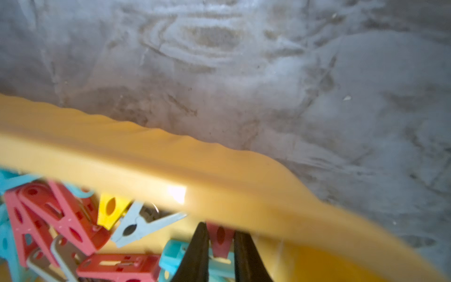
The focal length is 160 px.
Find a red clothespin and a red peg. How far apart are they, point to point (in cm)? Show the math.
Red clothespin: pixel (68, 214), depth ≈ 9.2 cm
Red peg: pixel (221, 235), depth ≈ 8.4 cm
Offset across the image ≈ 8.9 cm
Depth offset = 9.2 - 8.4 = 0.8 cm
Distance = √(offset across the image² + depth offset²) = √(8.9² + 0.8²) = 8.9 cm
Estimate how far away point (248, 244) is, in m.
0.073
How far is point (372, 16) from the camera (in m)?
0.071
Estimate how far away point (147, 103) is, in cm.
9.0
